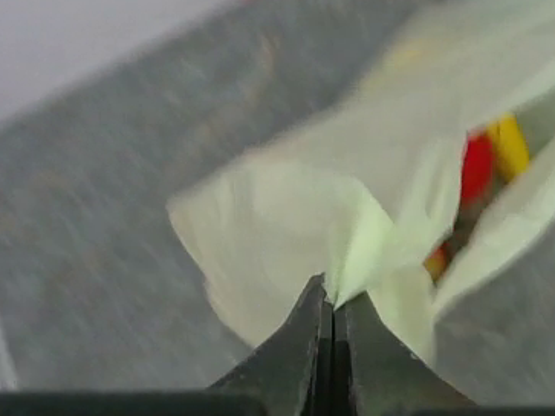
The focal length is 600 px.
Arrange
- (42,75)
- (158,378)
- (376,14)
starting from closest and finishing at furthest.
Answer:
(158,378) → (376,14) → (42,75)

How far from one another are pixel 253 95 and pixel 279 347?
50.0cm

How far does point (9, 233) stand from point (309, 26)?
0.350m

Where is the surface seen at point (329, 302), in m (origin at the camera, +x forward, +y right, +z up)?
(0.120, 0.011, -0.019)

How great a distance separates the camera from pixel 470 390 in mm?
459

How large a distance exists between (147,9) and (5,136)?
19.5 centimetres

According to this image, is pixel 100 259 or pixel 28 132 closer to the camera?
pixel 100 259

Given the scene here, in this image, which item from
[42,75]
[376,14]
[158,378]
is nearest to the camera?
[158,378]

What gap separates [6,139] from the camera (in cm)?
63.5

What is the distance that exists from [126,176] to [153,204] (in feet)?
0.137

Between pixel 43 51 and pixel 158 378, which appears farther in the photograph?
pixel 43 51

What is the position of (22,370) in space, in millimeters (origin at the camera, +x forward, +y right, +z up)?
(560, -227, -146)

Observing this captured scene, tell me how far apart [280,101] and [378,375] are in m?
0.503

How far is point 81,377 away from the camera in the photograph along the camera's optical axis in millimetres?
544

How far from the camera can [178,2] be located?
59.9 cm

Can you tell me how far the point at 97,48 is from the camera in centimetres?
61.3

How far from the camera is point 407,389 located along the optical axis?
7.8 centimetres

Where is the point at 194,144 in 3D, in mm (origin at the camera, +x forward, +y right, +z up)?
(579, -77, 60)

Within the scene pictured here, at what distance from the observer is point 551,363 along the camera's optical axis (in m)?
0.449

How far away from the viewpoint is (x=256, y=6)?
0.606 metres

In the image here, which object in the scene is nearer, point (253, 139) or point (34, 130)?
point (253, 139)

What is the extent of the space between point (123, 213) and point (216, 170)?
0.319 ft

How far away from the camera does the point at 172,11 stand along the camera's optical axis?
0.607 meters
